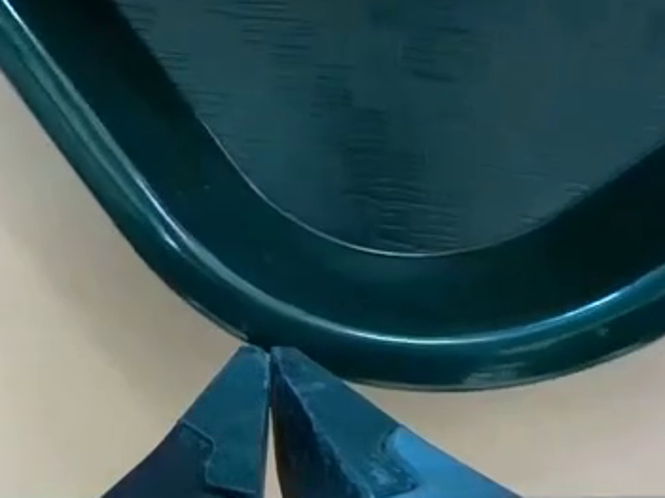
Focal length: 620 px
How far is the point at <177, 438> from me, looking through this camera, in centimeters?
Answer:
Somewhere near 6.8 centimeters.
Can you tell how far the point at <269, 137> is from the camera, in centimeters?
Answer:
The camera is 14.2 centimeters from the point at <269, 137>.
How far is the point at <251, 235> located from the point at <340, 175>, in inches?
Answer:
That's roughly 1.0 inches.
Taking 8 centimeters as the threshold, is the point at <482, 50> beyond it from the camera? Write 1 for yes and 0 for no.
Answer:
1
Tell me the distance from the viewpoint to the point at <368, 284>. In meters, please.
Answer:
It's about 0.134 meters away.
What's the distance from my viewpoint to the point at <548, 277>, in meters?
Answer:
Maybe 0.131 meters.
